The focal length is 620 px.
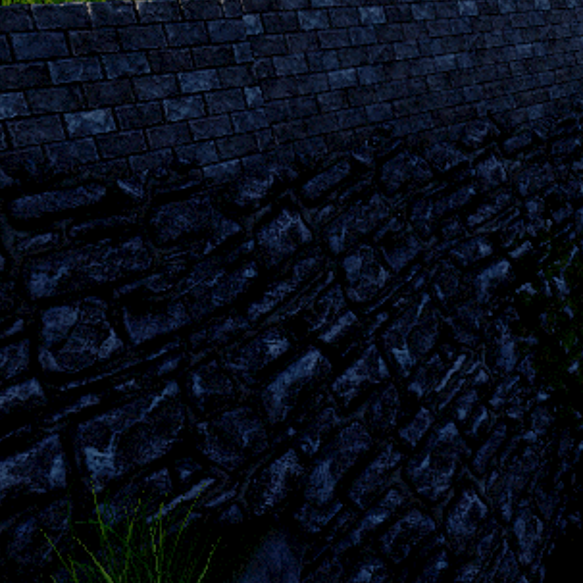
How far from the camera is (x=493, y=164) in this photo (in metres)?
6.76

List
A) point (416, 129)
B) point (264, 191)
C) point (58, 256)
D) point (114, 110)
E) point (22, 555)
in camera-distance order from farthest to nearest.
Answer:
point (416, 129)
point (264, 191)
point (114, 110)
point (58, 256)
point (22, 555)

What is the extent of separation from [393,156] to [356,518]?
3382 millimetres

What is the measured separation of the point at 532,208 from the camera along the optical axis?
702 cm

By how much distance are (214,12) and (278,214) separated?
68.1 inches

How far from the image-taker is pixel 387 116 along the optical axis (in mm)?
6037

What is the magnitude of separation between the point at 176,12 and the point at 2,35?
1.30m

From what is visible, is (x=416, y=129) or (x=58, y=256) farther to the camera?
(x=416, y=129)

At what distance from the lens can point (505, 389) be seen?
6.31 meters

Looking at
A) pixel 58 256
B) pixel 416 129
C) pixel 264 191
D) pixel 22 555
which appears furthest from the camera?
pixel 416 129

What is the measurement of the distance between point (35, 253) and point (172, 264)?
966 millimetres

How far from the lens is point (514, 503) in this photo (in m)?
6.09

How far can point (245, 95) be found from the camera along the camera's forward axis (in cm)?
513

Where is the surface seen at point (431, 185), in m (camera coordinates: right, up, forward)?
(1.47, 1.11, 6.24)

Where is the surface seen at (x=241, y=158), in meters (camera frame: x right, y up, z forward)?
(-0.41, 1.12, 5.14)

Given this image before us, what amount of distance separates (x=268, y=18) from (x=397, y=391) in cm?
350

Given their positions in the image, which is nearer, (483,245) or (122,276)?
(122,276)

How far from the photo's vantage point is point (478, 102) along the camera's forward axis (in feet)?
22.3

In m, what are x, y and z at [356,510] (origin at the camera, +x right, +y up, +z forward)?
(0.56, -1.81, 5.24)

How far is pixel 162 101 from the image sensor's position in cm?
473

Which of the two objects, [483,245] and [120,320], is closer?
[120,320]

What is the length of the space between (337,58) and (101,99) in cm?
231

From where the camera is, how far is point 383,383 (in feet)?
18.4
